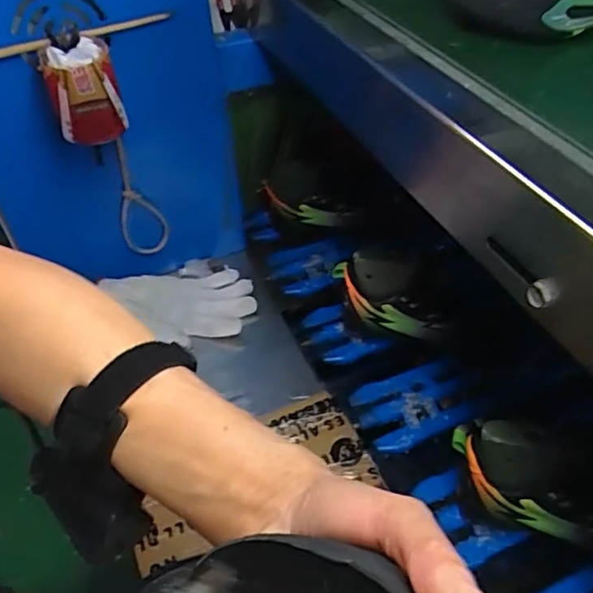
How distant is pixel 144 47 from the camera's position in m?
0.72

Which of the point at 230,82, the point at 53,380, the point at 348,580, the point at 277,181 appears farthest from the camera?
the point at 277,181

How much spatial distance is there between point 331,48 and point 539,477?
0.43 meters

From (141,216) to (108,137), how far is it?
6.16 inches

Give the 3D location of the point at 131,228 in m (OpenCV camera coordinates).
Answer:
(-0.214, -0.089, 0.771)

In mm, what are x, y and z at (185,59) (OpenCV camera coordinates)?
(-133, -286, 701)

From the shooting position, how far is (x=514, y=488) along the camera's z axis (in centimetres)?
54.0

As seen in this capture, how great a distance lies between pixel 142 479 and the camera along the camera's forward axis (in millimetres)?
286

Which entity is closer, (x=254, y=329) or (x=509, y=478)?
(x=509, y=478)

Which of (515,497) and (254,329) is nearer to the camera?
(515,497)

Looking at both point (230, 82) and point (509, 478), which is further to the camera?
point (230, 82)

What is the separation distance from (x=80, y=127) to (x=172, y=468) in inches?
16.91

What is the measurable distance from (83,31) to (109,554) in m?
0.50

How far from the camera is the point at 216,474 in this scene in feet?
0.89

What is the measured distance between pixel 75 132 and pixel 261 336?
33.6 cm

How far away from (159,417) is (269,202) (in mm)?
647

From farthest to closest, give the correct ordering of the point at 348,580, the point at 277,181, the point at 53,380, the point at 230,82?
the point at 277,181, the point at 230,82, the point at 53,380, the point at 348,580

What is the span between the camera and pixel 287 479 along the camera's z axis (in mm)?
264

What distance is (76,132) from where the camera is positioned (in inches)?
23.40

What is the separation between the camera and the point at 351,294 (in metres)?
0.72

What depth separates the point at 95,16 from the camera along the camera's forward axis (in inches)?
23.64

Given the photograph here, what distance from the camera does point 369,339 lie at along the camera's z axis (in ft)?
2.50

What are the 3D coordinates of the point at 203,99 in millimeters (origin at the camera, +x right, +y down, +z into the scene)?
(-116, -248, 732)
